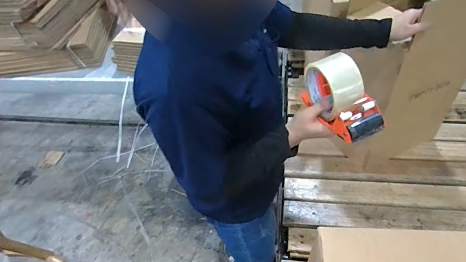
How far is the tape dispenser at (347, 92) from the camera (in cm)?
45.9
